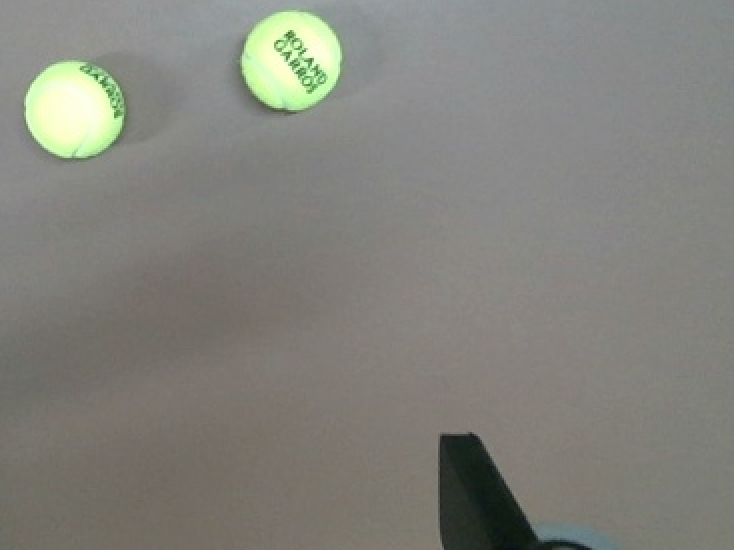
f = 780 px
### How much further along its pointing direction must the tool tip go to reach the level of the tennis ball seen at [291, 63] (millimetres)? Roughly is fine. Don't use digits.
three hundred sixty-four millimetres

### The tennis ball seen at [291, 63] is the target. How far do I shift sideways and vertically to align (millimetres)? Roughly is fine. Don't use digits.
right by thirty-three millimetres, up by eighty-seven millimetres

